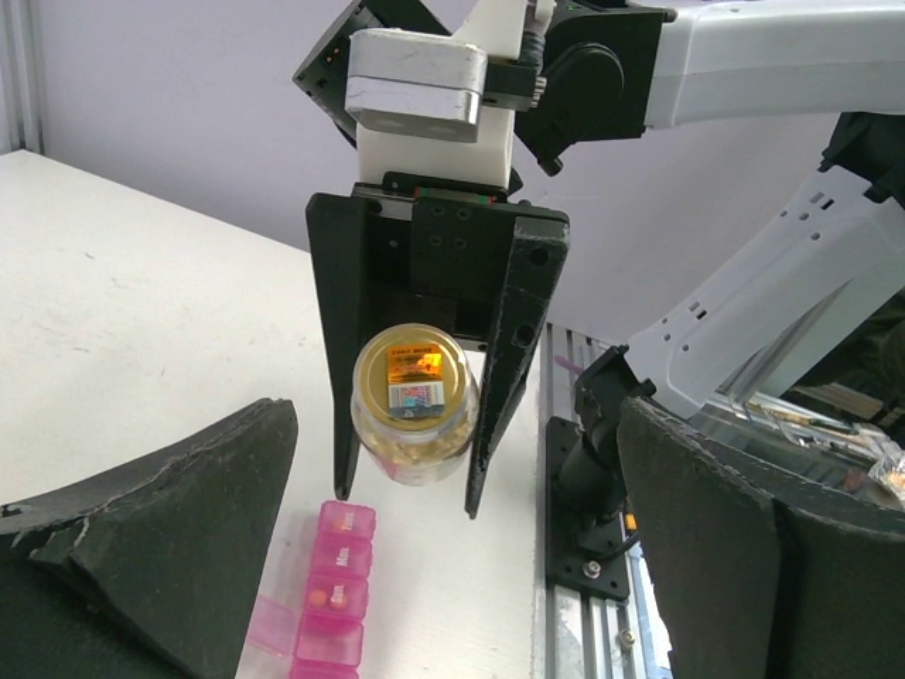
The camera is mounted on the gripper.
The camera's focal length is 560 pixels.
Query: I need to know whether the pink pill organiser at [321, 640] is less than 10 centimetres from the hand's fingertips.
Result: No.
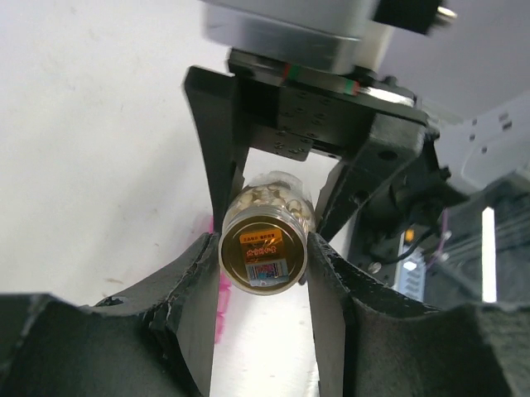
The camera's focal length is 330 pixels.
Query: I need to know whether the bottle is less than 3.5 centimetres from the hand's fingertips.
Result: Yes.
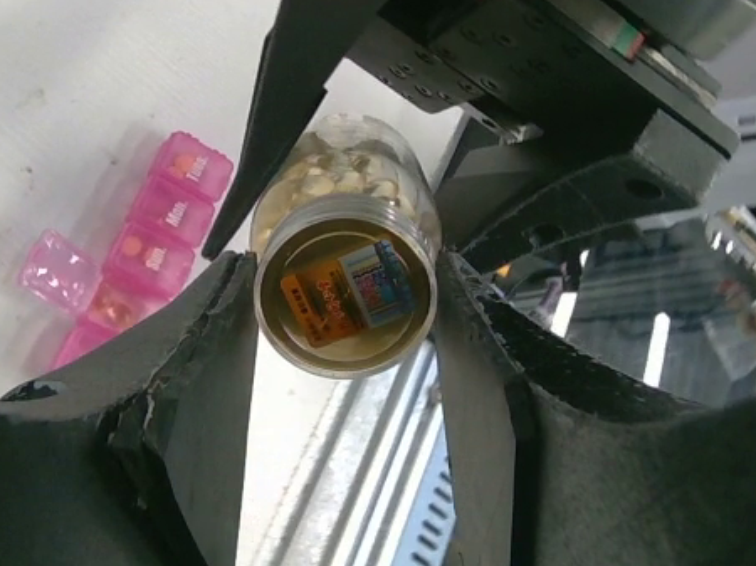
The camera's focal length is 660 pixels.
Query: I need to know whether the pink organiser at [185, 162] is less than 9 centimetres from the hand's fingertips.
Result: No.
